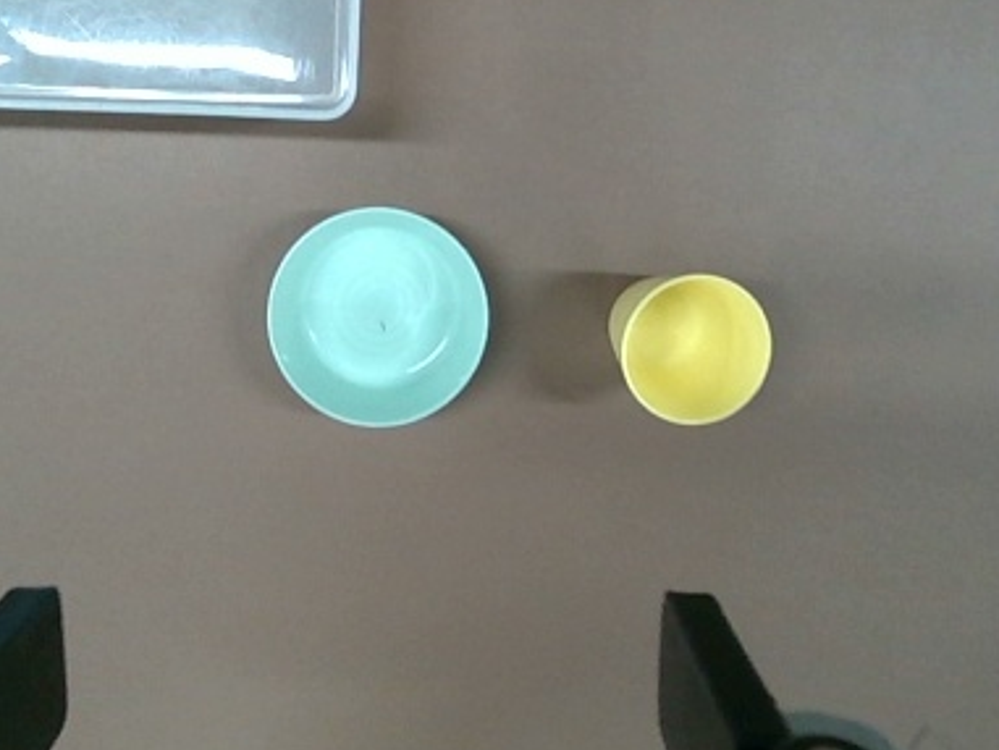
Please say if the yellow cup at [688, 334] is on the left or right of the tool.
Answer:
Right.
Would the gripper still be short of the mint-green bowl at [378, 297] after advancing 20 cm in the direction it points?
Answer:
Yes.
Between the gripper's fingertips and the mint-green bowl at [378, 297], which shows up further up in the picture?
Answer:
The mint-green bowl at [378, 297].
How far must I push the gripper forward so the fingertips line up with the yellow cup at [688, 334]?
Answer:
419 mm.
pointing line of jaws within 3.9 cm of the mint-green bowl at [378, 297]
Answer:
Yes.
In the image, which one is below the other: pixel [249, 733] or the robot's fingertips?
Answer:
Pixel [249, 733].
